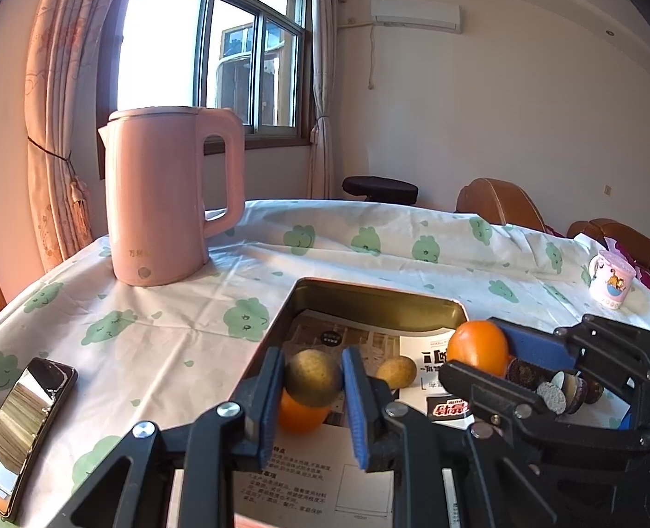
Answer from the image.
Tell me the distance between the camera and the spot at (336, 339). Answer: 241 millimetres
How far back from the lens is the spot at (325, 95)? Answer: 2031 millimetres
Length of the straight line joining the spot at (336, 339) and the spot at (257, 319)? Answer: 78 millimetres
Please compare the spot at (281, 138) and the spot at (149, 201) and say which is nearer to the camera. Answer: the spot at (149, 201)
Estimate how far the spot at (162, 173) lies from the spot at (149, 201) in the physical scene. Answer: 35 millimetres
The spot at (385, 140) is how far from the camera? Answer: 2342 millimetres
